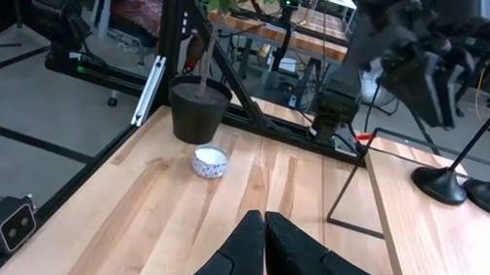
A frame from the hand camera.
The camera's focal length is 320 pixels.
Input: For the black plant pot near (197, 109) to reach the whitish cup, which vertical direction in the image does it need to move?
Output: down
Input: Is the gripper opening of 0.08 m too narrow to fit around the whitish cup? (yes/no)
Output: no
